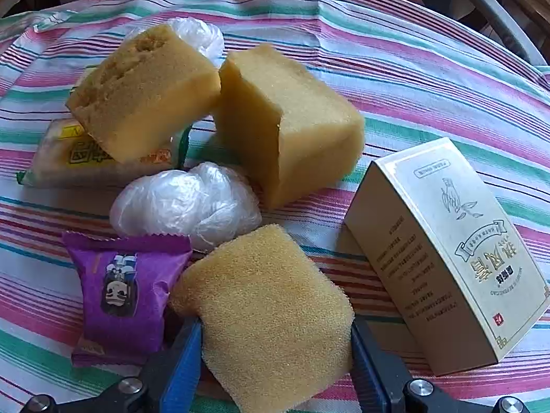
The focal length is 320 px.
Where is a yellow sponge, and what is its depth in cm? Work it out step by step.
Location: (277, 322)
Edges: (205, 362), (329, 280)
Span in the image = √((329 - 205)² + (362 - 280)²) = 149 px
Physical span ≈ 5.5 cm
Distance from the camera = focal length × physical span / span in the image = 320 × 5.5 / 149 = 11.8 cm
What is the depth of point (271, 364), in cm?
10.6
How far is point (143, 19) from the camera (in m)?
0.24
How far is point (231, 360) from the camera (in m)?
0.11
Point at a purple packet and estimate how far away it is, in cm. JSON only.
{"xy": [128, 275], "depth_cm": 11.2}
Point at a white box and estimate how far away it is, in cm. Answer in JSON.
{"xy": [466, 287], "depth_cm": 10.4}
